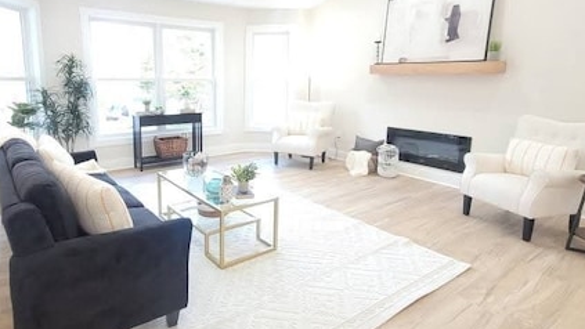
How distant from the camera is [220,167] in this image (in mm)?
5187

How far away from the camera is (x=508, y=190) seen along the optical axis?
3.31 meters

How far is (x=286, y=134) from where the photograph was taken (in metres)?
5.58

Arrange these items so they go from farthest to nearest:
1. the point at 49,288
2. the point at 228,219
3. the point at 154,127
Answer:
1. the point at 154,127
2. the point at 228,219
3. the point at 49,288

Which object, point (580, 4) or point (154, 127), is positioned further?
point (154, 127)

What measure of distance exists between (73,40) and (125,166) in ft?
6.02

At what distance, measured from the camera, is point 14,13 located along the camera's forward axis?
3.87m

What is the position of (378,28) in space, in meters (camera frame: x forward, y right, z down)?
(5.20, 1.18, -1.93)

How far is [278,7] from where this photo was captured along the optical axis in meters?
6.03

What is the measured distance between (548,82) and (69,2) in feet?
18.2

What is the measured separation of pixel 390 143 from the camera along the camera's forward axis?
535 cm

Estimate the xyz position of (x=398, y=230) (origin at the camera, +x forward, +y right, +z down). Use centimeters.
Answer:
(340, 92, 57)

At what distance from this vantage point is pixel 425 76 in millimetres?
4844

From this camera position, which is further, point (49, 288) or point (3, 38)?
point (3, 38)

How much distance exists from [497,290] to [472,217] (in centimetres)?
132

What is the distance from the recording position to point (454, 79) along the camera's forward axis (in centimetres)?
459

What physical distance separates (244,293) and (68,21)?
4187mm

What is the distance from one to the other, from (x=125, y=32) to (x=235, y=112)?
2.19 m

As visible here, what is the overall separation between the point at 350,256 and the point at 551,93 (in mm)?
2773

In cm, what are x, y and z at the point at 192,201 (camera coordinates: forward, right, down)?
(364, -102, 36)

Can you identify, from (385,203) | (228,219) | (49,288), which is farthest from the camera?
(385,203)

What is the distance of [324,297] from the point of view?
234 cm

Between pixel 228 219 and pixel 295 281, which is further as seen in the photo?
pixel 228 219
